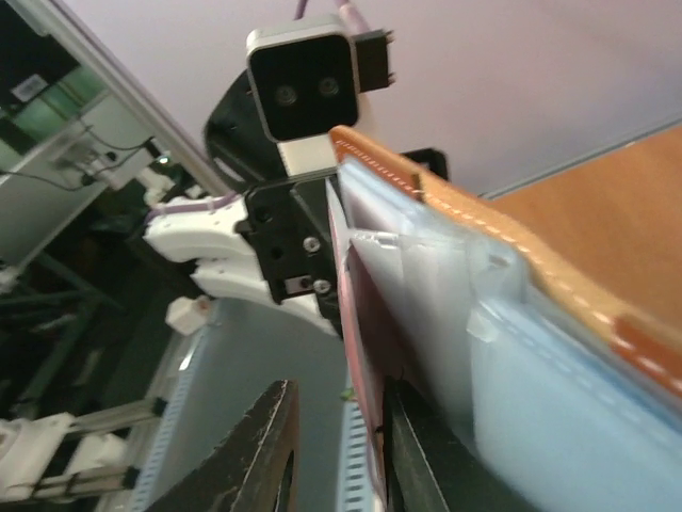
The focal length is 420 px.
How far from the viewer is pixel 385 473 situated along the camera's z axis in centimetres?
8.6

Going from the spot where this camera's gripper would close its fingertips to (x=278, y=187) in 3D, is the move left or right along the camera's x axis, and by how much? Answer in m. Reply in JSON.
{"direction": "left", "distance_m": 0.027}

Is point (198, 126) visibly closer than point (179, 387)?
Yes

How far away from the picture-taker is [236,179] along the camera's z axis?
0.27 metres

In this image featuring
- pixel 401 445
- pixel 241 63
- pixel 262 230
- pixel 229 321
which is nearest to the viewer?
pixel 401 445

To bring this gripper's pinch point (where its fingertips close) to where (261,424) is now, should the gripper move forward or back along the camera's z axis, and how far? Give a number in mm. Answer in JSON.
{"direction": "back", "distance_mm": 26}

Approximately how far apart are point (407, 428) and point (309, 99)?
0.14m

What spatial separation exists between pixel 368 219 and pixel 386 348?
2.9cm

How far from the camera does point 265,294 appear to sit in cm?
46.0

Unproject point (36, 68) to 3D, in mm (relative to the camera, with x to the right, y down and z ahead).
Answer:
(-479, -292, 659)

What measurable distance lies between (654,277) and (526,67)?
0.31 metres

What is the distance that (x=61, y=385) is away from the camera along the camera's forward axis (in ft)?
9.68

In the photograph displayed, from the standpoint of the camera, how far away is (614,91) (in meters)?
0.56

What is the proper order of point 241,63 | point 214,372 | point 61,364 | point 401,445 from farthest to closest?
point 61,364, point 214,372, point 241,63, point 401,445

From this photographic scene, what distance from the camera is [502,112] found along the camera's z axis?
0.60 meters

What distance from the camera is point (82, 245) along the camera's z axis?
394.7cm

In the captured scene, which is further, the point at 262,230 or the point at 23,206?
the point at 23,206

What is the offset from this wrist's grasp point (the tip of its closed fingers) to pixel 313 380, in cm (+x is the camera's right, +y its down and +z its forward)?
(-3.4, 14.0, 47.7)

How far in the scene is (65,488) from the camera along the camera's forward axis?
69.4cm

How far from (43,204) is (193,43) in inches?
16.80

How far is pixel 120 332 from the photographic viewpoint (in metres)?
3.19

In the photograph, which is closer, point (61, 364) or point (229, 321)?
point (229, 321)

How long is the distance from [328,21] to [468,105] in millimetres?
489

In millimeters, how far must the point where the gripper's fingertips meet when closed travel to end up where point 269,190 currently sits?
116

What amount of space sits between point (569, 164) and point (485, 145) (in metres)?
0.12

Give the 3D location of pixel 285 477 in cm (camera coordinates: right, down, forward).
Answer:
(-1.0, 4.4, 8.2)

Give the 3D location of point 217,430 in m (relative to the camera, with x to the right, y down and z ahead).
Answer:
(-0.177, 0.261, 0.614)
